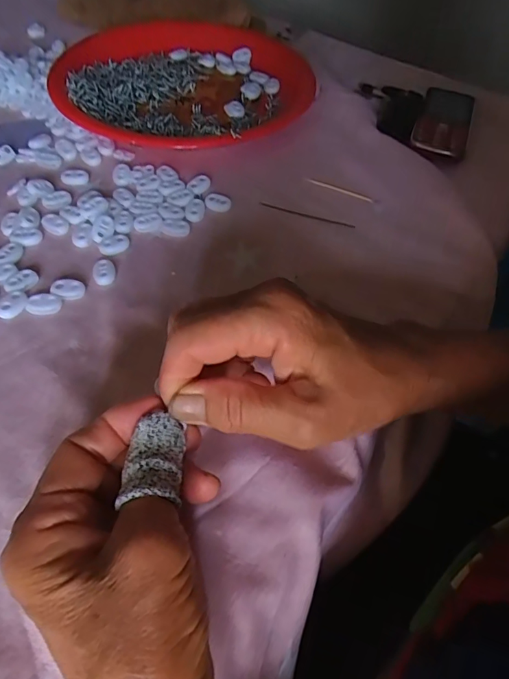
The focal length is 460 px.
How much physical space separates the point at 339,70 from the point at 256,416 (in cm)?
50.9

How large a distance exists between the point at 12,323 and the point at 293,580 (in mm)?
228

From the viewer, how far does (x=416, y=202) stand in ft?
1.288

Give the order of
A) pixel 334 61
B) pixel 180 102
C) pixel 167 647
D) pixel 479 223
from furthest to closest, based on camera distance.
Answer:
pixel 334 61 > pixel 180 102 > pixel 479 223 > pixel 167 647

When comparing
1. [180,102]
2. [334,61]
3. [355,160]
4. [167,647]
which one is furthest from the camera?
[334,61]

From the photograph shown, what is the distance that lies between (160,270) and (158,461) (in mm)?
178

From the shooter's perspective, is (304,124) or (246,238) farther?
(304,124)

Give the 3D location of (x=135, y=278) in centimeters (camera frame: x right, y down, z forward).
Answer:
(-8.5, -4.4, 33.0)

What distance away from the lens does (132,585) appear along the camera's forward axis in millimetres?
155

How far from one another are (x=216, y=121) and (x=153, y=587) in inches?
16.40

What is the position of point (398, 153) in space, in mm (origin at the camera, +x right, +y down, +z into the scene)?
(133, -171, 427)

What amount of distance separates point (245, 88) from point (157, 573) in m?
0.472

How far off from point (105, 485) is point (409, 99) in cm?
46.8

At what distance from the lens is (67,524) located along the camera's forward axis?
17.3 cm

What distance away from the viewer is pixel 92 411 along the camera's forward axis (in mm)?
261

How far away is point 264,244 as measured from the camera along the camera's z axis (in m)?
0.354

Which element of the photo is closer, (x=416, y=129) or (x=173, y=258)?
(x=173, y=258)

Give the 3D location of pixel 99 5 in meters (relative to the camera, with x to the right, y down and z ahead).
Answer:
(-0.187, -0.402, 0.561)

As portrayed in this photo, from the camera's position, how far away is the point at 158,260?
34.3 cm

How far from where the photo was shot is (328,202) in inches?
15.38

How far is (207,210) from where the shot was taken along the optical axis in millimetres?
376

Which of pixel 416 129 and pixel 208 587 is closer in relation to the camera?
pixel 208 587

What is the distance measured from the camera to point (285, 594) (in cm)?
21.9
